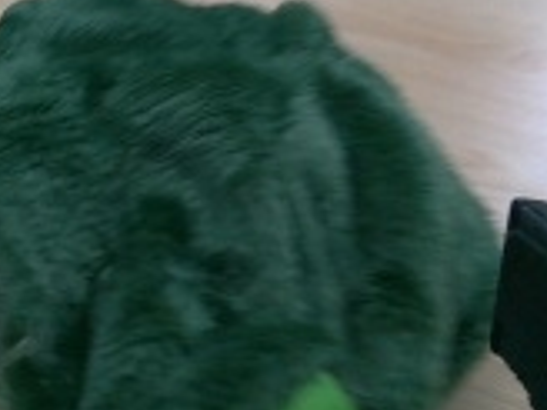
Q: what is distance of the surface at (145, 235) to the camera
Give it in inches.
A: 5.3 inches.
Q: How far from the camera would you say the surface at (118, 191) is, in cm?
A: 14.0 centimeters.
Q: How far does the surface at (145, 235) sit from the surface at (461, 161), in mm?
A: 140 millimeters.
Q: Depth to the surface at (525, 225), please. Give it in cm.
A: 9.5 centimeters.
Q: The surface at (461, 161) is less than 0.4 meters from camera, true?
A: Yes.
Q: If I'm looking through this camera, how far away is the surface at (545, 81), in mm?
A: 274 millimeters.
